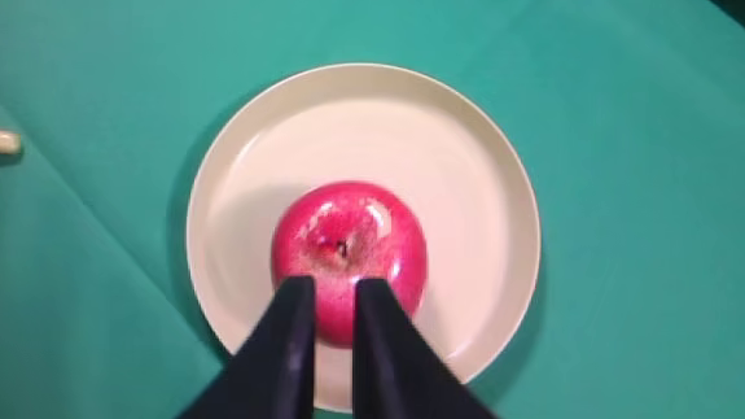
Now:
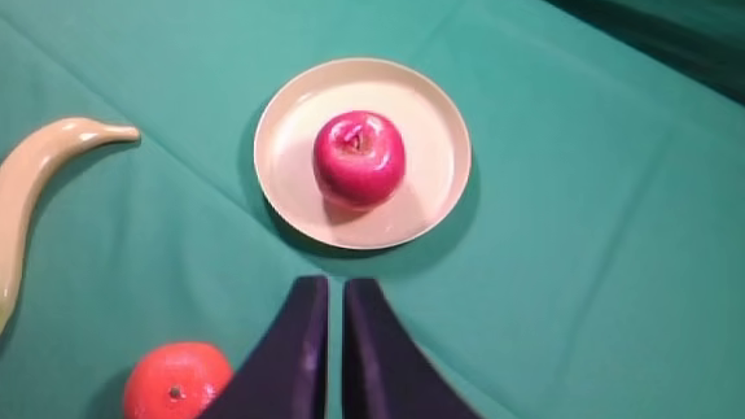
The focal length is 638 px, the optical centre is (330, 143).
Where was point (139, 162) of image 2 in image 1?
[15, 190]
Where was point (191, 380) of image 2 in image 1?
out of view
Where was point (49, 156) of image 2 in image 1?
out of view
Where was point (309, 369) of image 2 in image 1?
on the gripper
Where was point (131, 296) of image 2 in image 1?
out of view
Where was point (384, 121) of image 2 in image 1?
[397, 215]
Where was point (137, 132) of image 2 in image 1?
[18, 142]
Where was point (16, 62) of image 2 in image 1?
out of view
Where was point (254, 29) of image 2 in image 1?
out of view
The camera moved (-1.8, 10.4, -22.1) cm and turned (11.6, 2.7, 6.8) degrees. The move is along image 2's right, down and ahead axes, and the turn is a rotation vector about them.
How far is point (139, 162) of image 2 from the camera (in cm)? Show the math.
Match in image 1: (15, 190)
Lens distortion: small
Without the rotation = (15, 190) rotated by (-11.6, -2.7, -6.8) degrees = (-22, 369)
Shift in y = 369 - 162 = 207 px
Pixels from centre = 369 - 143 = 226 px
Depth = (focal length × move down - pixels from centre × move ahead) / shift = (638 × 10.4 - 226 × (-22.1)) / 207 = (6635.2 - (-4994.6)) / 207 = 11629.8 / 207 = 56.2 cm
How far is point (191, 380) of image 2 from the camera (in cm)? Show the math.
Match in image 1: out of view, so can't triangulate
Depth ≈ 41.6 cm
